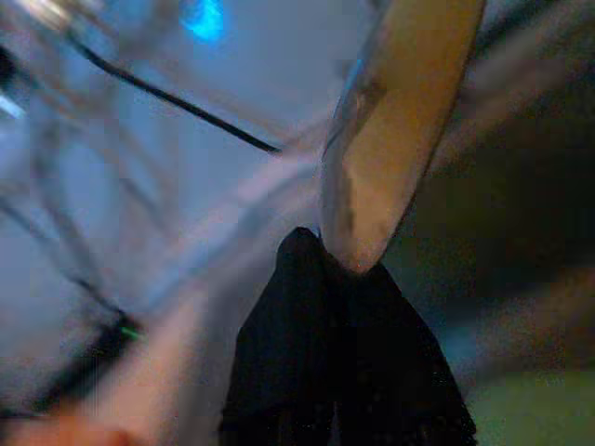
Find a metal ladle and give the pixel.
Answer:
[400,122]

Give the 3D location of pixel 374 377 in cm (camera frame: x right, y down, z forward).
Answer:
(1.3, 2.6, 6.0)

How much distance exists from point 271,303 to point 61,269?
41.0cm

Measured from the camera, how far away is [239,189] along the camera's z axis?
0.377 m

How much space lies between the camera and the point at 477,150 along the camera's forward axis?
24.9 centimetres

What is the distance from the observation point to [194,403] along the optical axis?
237 mm

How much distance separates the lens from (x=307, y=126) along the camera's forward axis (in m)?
0.351

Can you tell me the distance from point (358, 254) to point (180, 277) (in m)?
0.362

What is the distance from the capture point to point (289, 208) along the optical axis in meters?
0.363

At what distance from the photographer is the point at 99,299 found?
0.413 meters

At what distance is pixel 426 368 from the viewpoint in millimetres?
61

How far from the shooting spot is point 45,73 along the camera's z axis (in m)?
0.298

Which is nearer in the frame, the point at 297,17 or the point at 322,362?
the point at 322,362

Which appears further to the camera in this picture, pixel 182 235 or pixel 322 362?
pixel 182 235

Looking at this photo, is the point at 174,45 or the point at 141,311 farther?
the point at 141,311

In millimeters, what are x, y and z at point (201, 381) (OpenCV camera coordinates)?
(-66, 113, 252)

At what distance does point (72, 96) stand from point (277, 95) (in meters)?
0.173

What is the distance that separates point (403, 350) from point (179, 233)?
0.364 metres
